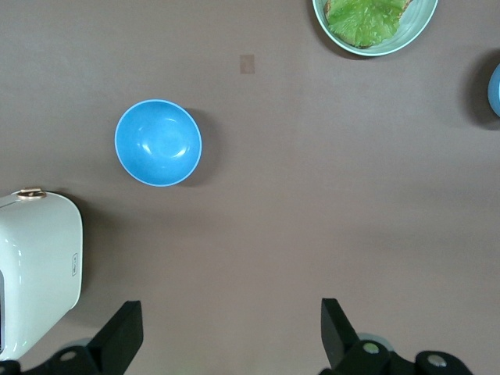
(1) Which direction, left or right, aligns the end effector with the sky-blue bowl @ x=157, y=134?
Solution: Easy: left.
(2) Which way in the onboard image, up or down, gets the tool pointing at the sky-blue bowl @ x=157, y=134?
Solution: Shift up, then it points at the sky-blue bowl @ x=157, y=134.
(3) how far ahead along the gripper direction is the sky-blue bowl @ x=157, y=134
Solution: About 14.1 inches, forward only.
